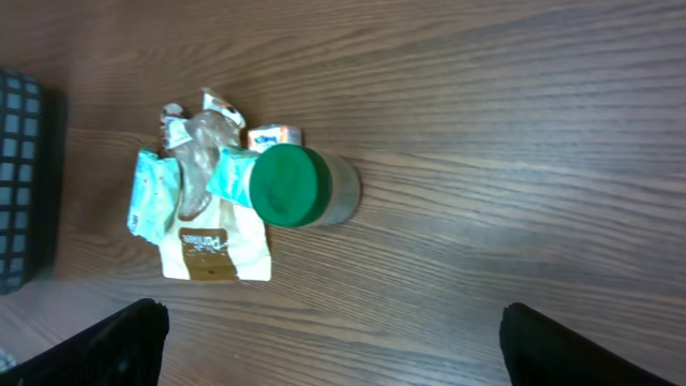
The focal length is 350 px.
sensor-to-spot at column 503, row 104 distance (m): 0.279
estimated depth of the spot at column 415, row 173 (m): 0.309
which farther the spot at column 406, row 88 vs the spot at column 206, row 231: spot at column 206, row 231
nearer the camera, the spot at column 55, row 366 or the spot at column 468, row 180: spot at column 55, row 366
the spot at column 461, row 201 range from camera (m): 0.290
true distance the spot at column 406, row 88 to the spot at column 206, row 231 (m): 0.257
